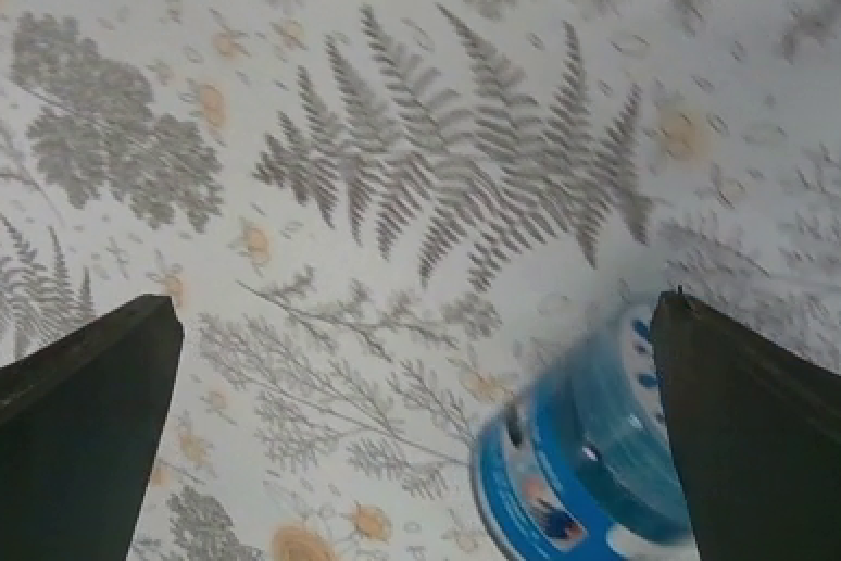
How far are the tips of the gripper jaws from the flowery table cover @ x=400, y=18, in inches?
About 6.2 inches
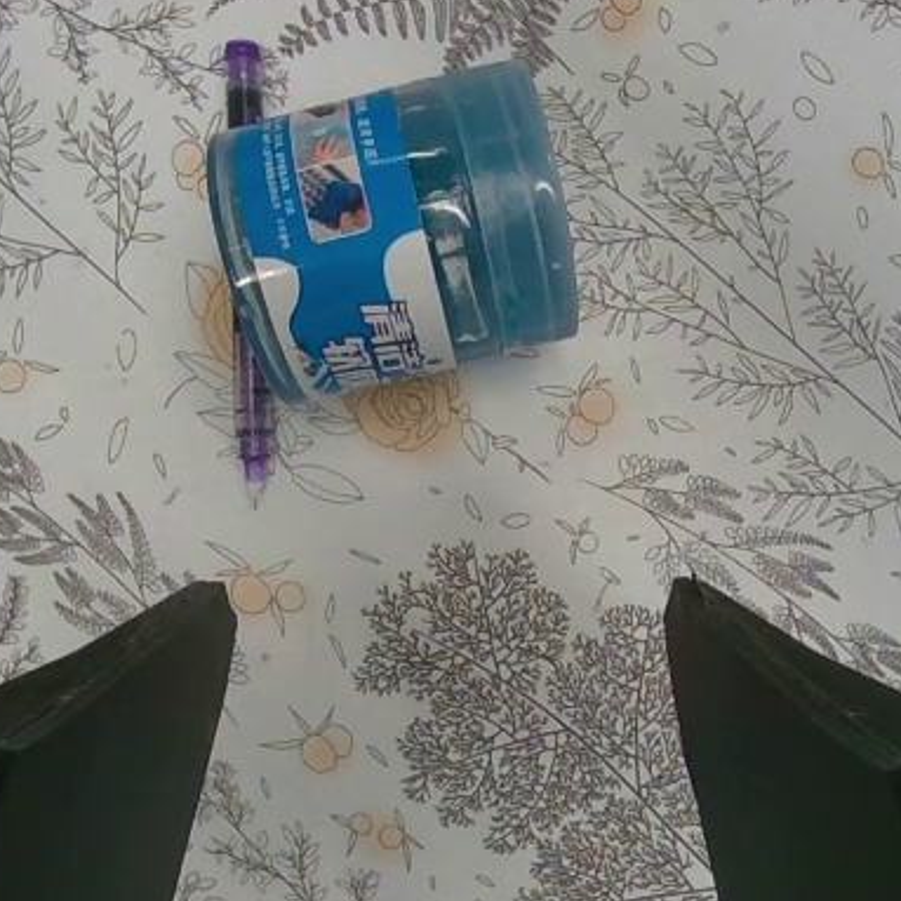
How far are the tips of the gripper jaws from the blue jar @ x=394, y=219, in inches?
About 3.2 inches
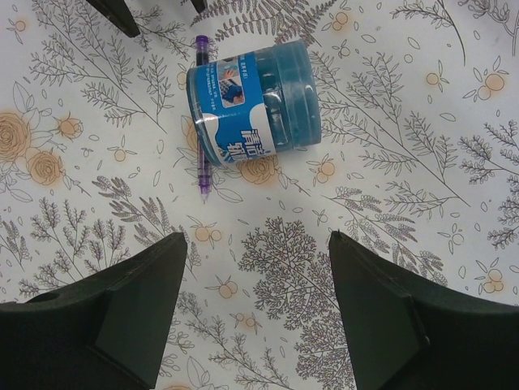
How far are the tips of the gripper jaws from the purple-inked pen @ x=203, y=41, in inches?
About 6.5 inches
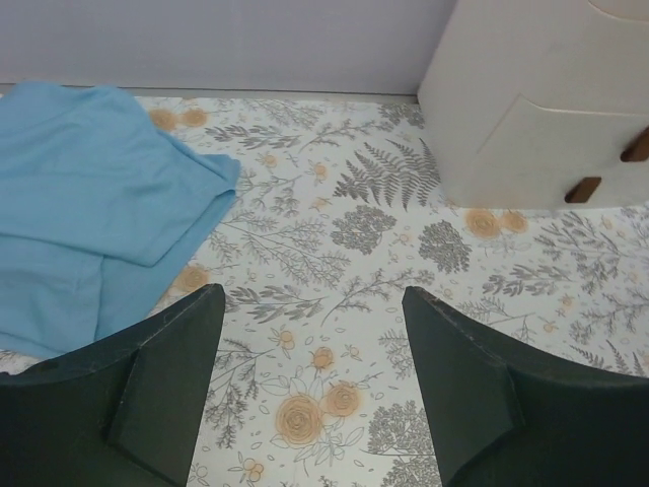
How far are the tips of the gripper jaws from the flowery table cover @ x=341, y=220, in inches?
About 11.1 inches
